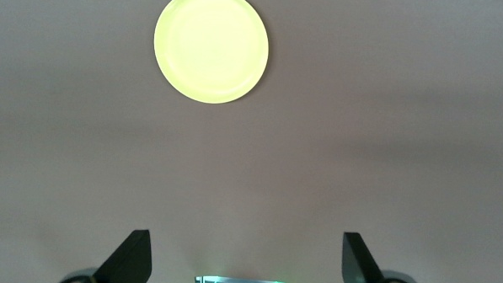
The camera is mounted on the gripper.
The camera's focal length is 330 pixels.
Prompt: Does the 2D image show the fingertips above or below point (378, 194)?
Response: The fingertips appear below point (378, 194) in the 2D image.

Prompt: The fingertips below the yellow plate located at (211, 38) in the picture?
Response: Yes.

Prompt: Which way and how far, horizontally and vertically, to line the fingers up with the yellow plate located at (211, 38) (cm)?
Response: 8.6 cm to the left and 15.3 cm up in the gripper's own frame.

